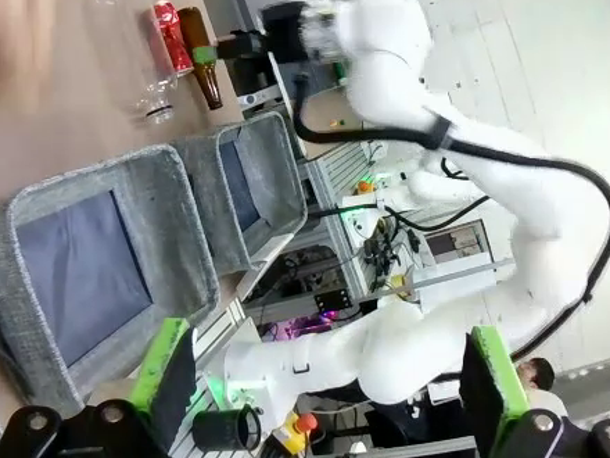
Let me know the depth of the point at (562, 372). 132.4 inches.
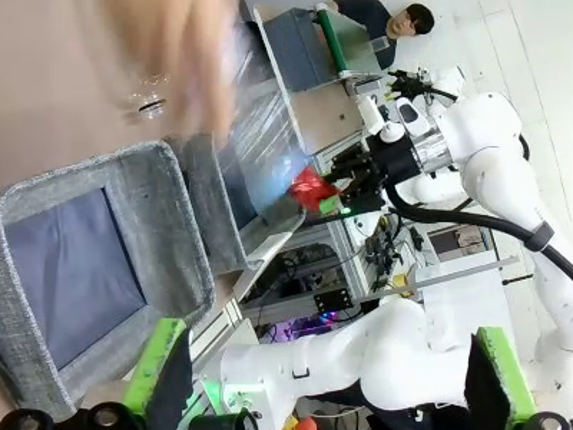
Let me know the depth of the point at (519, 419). 3.8 inches.
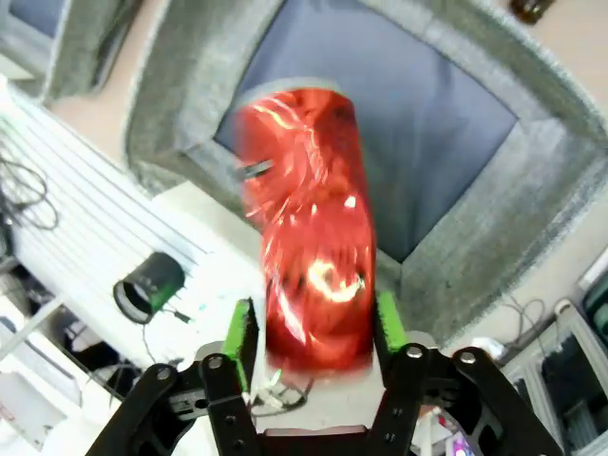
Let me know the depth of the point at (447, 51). 8.4 inches.
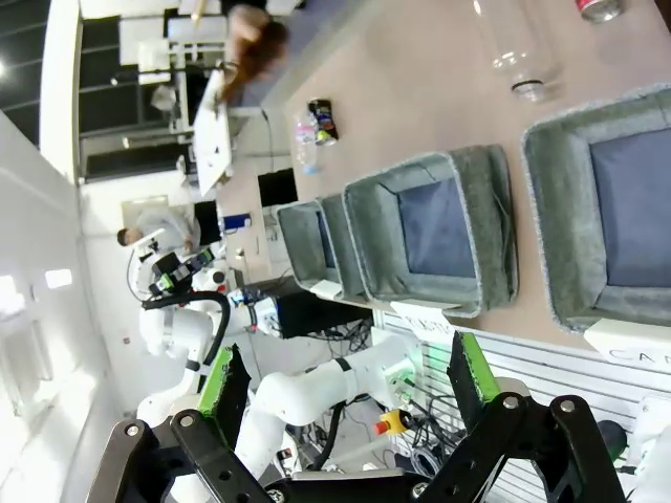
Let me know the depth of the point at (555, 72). 14.4 inches.
